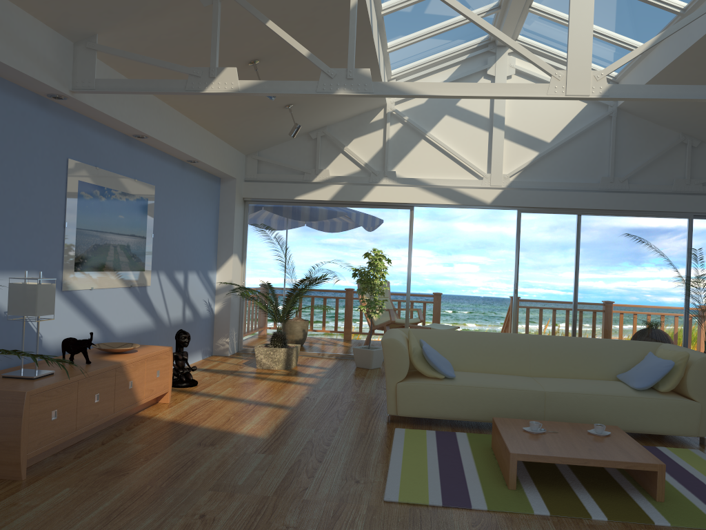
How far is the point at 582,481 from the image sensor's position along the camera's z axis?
3473 millimetres

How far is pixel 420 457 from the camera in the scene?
3.78 m

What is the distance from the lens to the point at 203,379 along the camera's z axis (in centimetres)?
600

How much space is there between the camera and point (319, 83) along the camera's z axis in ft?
12.5

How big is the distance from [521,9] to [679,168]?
2.80m

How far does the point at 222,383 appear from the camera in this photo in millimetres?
5870

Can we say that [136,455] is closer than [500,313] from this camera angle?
Yes

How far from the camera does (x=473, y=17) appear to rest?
146 inches

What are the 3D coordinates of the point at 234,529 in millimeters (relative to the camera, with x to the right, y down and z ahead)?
(-518, 1158, 2678)

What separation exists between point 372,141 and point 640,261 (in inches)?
142

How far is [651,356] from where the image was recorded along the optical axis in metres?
4.80

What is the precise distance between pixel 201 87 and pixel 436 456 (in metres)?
2.77

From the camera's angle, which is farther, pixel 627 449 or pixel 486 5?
pixel 486 5

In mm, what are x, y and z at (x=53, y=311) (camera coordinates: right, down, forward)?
(-1765, 274, 3602)

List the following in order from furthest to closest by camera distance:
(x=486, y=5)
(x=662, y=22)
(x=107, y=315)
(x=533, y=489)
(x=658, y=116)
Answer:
(x=658, y=116)
(x=486, y=5)
(x=662, y=22)
(x=107, y=315)
(x=533, y=489)

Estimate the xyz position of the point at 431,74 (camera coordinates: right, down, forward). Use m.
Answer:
(0.99, -2.40, 7.72)

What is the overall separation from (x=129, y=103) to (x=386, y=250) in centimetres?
387

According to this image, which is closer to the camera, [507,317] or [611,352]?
[611,352]

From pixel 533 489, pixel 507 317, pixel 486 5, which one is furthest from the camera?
pixel 507 317

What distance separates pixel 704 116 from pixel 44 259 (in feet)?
21.7

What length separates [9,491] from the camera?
118 inches

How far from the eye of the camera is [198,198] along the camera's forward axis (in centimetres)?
689

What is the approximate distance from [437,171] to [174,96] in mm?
3533
